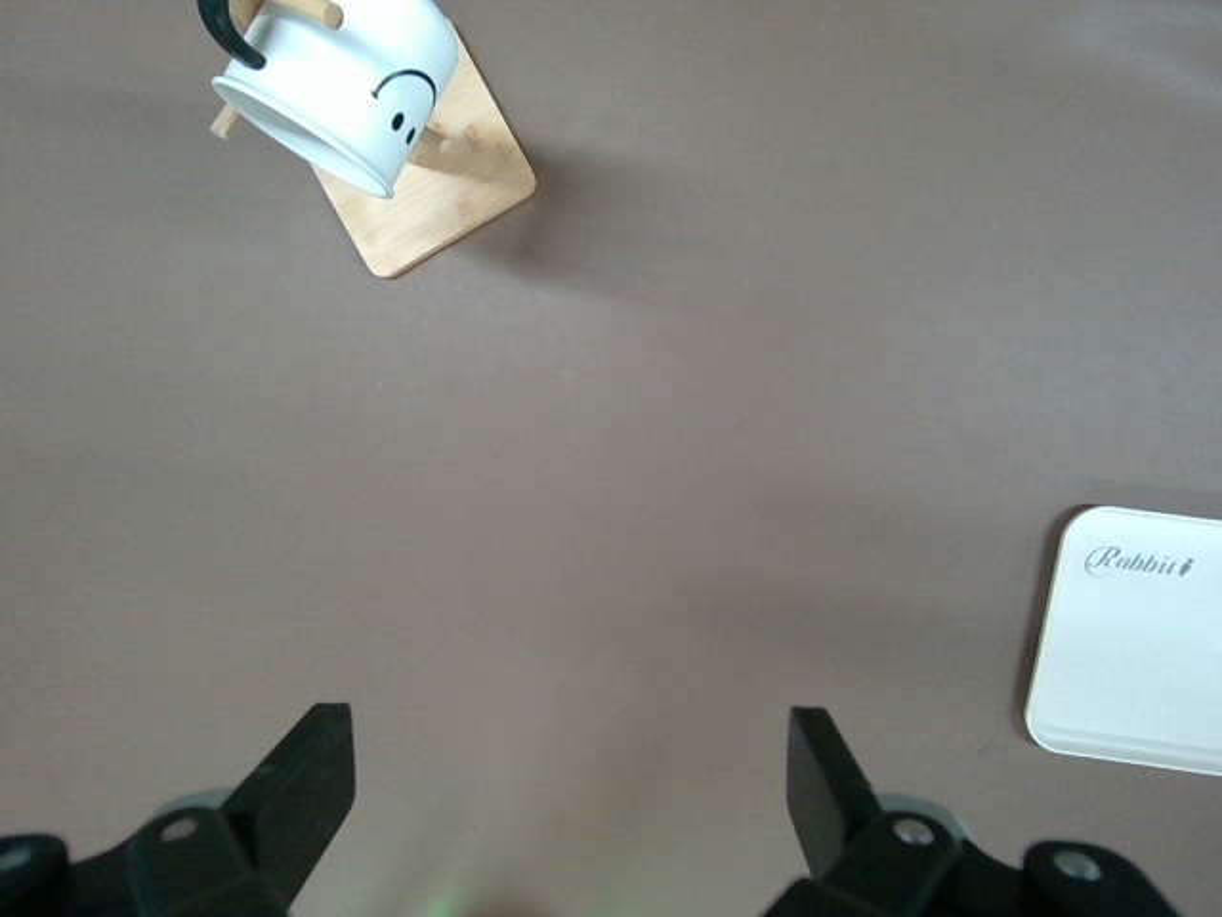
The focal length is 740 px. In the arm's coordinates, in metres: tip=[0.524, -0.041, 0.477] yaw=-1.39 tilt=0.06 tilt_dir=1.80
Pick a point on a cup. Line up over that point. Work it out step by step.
Cup: pixel (346, 86)
Going straight down, the gripper lands at: (638, 487)
Error right in the picture ≈ -0.121 m
Error up in the picture ≈ 0.221 m
Picture right, in the arm's axes = (cos(yaw), sin(yaw)) = (cos(-1.39), sin(-1.39)) = (0.180, -0.984)
Picture up, in the arm's axes = (-sin(yaw), cos(yaw)) = (0.984, 0.180)
Move = error right × picture right + error up × picture up = -0.121 × (0.180, -0.984) + 0.221 × (0.984, 0.180) = (0.196, 0.159) m
Target = tip + move = (0.524, -0.041) + (0.196, 0.159) = (0.720, 0.118) m
Distance to move = √(0.196² + 0.159²) = 0.252 m
Already lined up (within 0.02 m)? 0.252 ≥ 0.02, so no
